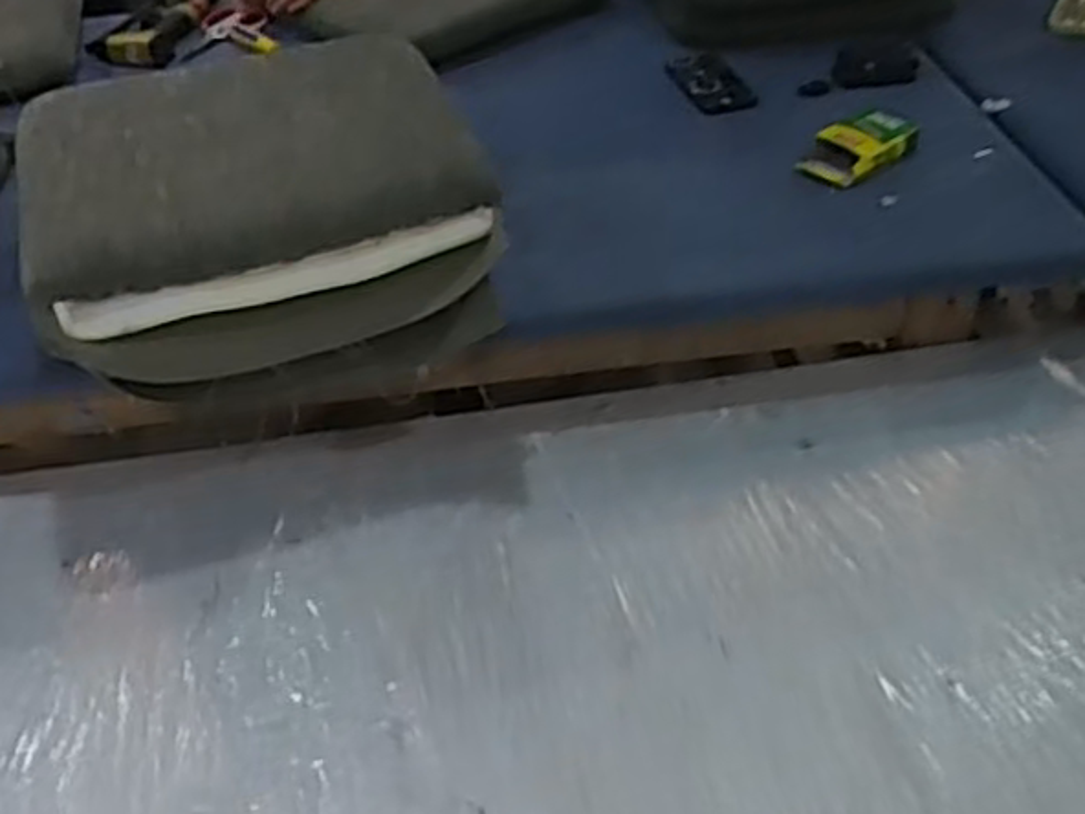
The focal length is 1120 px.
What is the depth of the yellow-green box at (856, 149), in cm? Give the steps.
Edges: (805, 175), (905, 118)
True size ~ 14.1 cm
Apparent size = sqrt((905 - 805)**2 + (175 - 118)**2) = 115 px
Depth = focal length * true size / apparent size = 1120 * 14.1 / 115 = 137.3 cm
